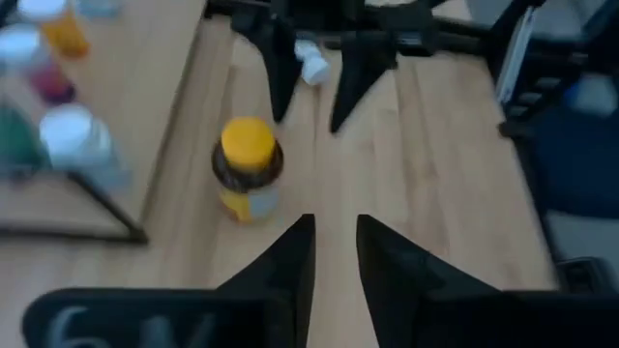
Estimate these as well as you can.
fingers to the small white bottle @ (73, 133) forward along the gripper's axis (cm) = 16.4
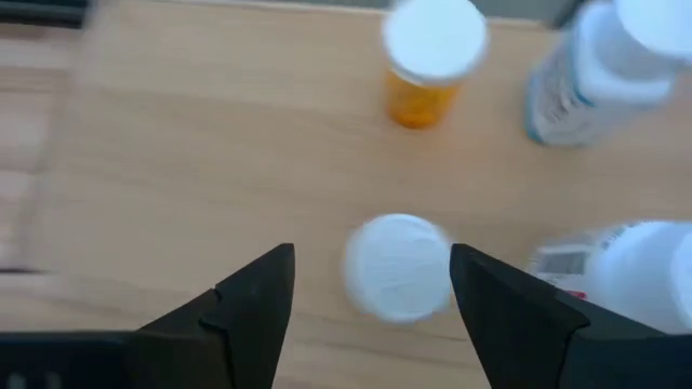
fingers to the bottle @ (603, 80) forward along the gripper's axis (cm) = 6.3
